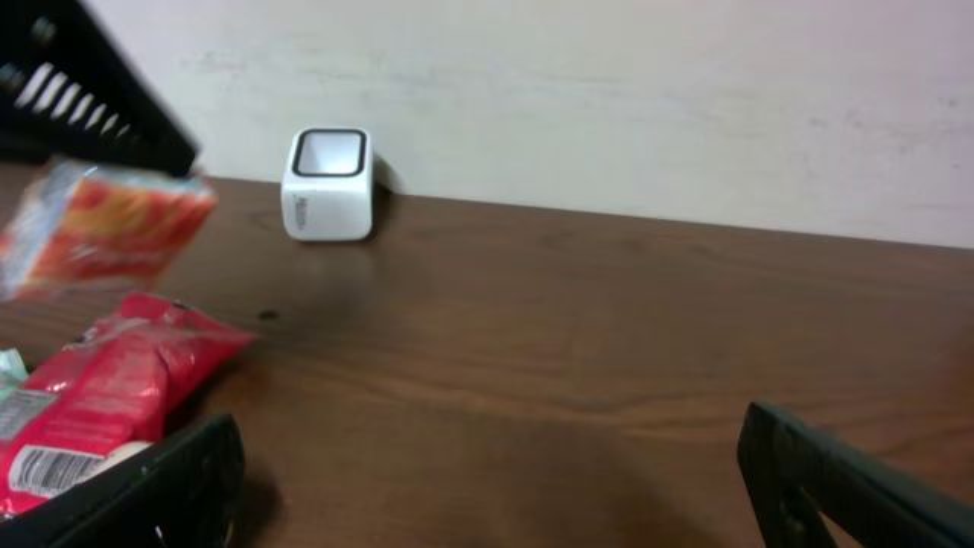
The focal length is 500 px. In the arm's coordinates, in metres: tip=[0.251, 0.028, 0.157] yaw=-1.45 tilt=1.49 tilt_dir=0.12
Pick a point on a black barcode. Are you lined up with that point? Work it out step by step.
Black barcode: at (49, 469)
Going straight down, the gripper lands: below the image
Offset right in the image ≈ -0.202 m
Offset up in the image ≈ 0.092 m
Image right, in the arm's axes = (cos(yaw), sin(yaw)) = (cos(-1.45), sin(-1.45)) = (0.121, -0.993)
Image up, in the arm's axes = (-sin(yaw), cos(yaw)) = (0.993, 0.121)
Move = offset right * image right + offset up * image up = -0.202 * (0.121, -0.993) + 0.092 * (0.993, 0.121) = (0.067, 0.212) m
New position = tip + move = (0.251, 0.028) + (0.067, 0.212) = (0.318, 0.240) m
Distance to move = sqrt(0.067^2 + 0.212^2) = 0.222 m
Lined up (within 0.02 m)? 0.222 >= 0.02, so no
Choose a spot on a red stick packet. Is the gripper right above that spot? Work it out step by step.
Red stick packet: at (96, 398)
Going straight down, the gripper lands: below the image
Offset right in the image ≈ -0.206 m
Offset up in the image ≈ 0.133 m
Image right, in the arm's axes = (cos(yaw), sin(yaw)) = (cos(-1.45), sin(-1.45)) = (0.121, -0.993)
Image up, in the arm's axes = (-sin(yaw), cos(yaw)) = (0.993, 0.121)
Move = offset right * image right + offset up * image up = -0.206 * (0.121, -0.993) + 0.133 * (0.993, 0.121) = (0.107, 0.221) m
New position = tip + move = (0.251, 0.028) + (0.107, 0.221) = (0.358, 0.249) m
Distance to move = sqrt(0.107^2 + 0.221^2) = 0.246 m
Lined up (within 0.02 m)? 0.246 >= 0.02, so no
